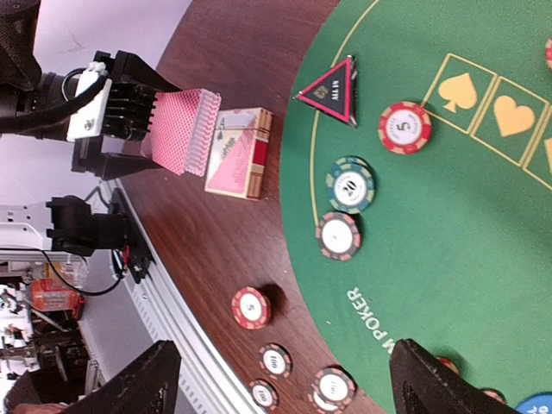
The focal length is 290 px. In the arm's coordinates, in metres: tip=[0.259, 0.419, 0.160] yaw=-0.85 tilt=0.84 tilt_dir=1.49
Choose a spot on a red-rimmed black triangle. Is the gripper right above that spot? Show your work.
Red-rimmed black triangle: at (330, 94)
Where the gripper would land: (399, 296)
Error right in the image ≈ -0.041 m
Error up in the image ≈ 0.168 m
Image right, in the arm's axes = (cos(yaw), sin(yaw)) = (cos(-0.85), sin(-0.85)) = (0.660, -0.751)
Image up, in the arm's axes = (-sin(yaw), cos(yaw)) = (0.751, 0.660)
Move = error right * image right + error up * image up = -0.041 * (0.660, -0.751) + 0.168 * (0.751, 0.660) = (0.099, 0.142) m
Target = tip + move = (0.259, 0.419) + (0.099, 0.142) = (0.358, 0.561) m
Length of the move = sqrt(0.099^2 + 0.142^2) = 0.173 m
Lined up (within 0.02 m)? 0.173 >= 0.02, so no
